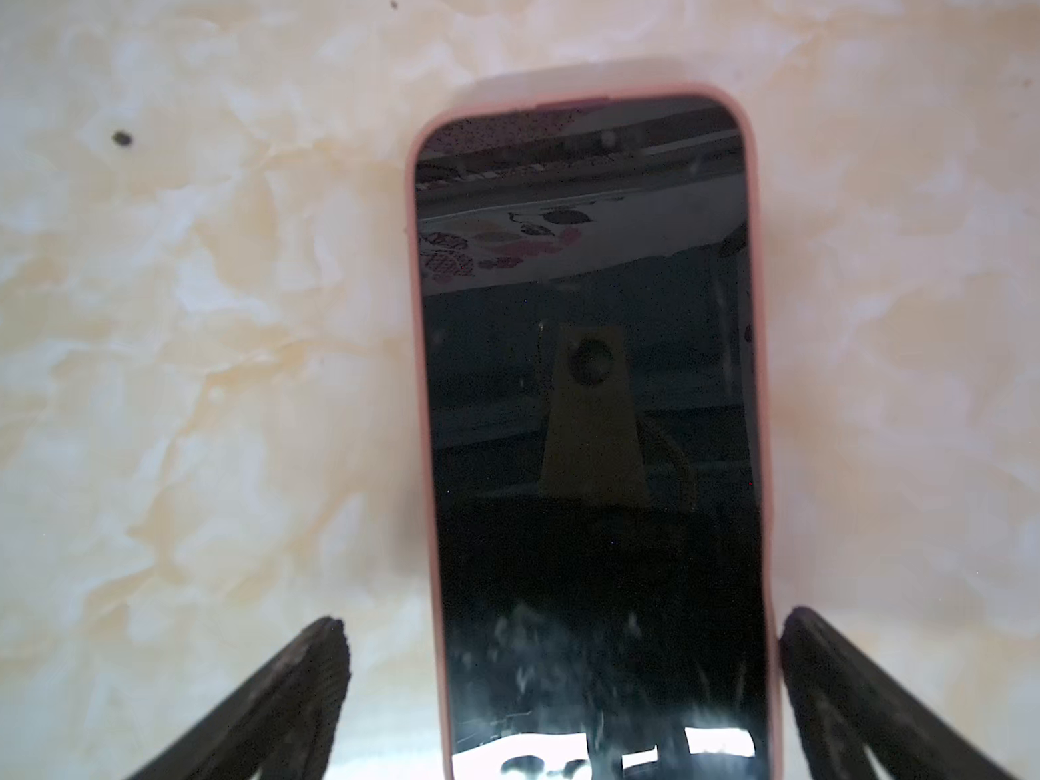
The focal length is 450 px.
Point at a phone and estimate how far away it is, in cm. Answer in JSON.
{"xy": [587, 271], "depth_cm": 9.7}
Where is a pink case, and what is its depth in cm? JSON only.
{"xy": [618, 81], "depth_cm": 10.5}
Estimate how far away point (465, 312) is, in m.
0.10
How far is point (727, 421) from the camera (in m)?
0.10
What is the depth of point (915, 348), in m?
0.10
